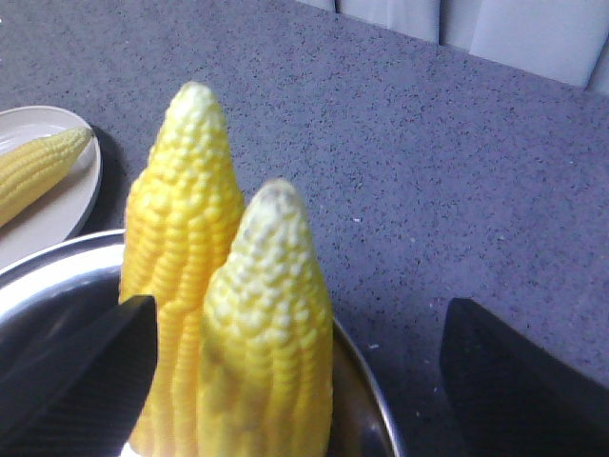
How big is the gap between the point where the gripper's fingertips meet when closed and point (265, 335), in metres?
0.011

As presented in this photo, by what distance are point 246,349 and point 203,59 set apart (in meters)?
0.431

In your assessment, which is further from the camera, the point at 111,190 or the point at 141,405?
the point at 111,190

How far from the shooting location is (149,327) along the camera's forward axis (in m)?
0.107

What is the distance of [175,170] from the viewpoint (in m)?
0.147

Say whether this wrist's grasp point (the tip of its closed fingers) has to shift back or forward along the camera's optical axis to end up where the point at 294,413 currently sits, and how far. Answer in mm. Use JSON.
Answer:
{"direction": "forward", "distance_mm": 23}

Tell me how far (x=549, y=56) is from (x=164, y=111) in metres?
0.345

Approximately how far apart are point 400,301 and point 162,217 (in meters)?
0.214

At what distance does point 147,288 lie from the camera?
6.46 inches

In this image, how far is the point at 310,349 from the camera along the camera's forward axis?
13.4cm

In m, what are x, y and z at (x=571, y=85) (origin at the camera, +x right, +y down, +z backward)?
(0.225, -0.109, -0.401)

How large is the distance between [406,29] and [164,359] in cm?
40.0

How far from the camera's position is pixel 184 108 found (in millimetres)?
144

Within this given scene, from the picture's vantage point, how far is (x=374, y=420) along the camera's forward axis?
0.167 m

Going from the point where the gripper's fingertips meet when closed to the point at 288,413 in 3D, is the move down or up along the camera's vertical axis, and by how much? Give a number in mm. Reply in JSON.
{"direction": "down", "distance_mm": 29}

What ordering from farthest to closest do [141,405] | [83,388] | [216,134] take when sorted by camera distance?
1. [216,134]
2. [141,405]
3. [83,388]

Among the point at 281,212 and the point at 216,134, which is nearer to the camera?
the point at 281,212

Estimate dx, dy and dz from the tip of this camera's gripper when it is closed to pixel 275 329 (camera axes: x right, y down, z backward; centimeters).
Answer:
(-0.8, 0.0, -0.4)

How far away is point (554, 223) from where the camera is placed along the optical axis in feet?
1.111

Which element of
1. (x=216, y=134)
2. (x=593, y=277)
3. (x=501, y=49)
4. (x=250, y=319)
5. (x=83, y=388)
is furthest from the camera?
(x=501, y=49)

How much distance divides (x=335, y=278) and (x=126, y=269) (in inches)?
7.70

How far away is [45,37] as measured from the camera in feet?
1.844

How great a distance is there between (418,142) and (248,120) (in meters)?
0.156

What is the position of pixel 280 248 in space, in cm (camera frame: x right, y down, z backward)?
(-0.6, 0.9, -12.0)

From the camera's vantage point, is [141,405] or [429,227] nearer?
[141,405]

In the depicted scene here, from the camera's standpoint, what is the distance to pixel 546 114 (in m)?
0.391

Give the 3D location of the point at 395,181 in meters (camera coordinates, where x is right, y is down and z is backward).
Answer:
(0.073, -0.027, -0.379)
